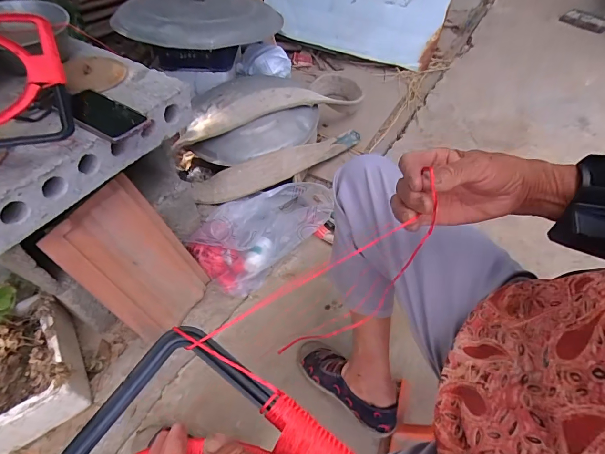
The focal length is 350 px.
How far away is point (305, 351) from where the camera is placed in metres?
0.757

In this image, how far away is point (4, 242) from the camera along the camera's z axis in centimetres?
51.3

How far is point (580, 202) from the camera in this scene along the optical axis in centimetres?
32.4

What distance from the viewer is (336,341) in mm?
771

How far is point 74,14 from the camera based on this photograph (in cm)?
161.9

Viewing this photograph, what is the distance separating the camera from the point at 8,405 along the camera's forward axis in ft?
2.069

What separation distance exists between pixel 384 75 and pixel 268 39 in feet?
1.873

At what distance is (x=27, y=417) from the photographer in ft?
2.022

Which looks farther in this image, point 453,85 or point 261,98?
point 453,85

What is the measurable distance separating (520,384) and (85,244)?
27.31 inches

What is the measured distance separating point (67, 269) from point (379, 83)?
4.840 ft

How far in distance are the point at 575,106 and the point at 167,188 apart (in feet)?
5.502

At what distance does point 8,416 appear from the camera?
599mm

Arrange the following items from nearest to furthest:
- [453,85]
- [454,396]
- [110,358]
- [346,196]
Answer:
[454,396]
[346,196]
[110,358]
[453,85]

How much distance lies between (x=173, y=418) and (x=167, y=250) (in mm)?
351

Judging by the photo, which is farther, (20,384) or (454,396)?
(20,384)

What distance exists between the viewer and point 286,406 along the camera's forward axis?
26.9 centimetres

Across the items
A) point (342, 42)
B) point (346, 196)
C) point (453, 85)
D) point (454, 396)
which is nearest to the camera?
point (454, 396)

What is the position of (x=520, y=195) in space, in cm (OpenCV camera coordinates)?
(20.9, -3.0, 33.6)

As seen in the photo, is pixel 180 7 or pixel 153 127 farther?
pixel 180 7

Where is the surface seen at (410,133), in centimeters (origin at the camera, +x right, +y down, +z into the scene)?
(43.0, -37.2, 139.8)

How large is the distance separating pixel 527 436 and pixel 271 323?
582 mm

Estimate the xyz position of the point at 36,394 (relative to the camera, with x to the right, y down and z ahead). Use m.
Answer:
(-0.475, 0.298, 0.624)
